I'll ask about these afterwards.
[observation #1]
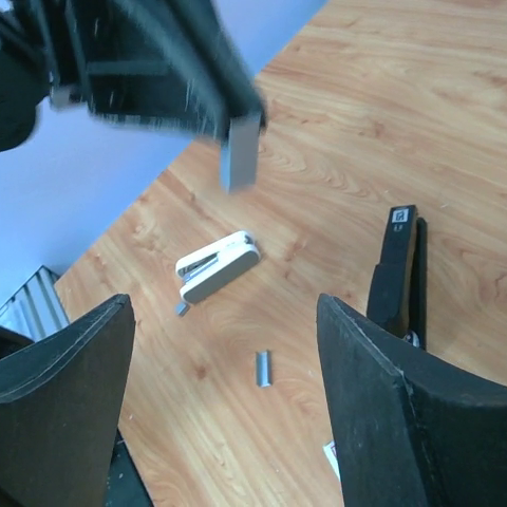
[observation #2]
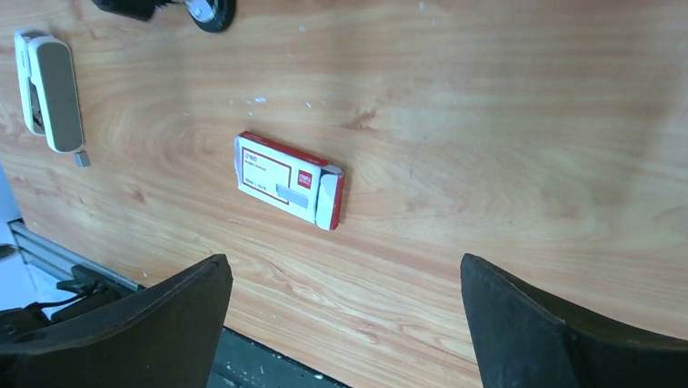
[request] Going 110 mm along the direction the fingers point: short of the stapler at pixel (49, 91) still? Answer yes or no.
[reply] yes
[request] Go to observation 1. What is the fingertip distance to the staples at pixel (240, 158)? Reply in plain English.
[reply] From the fingertips, the distance to the staples at pixel (240, 158) comes to 55 mm.
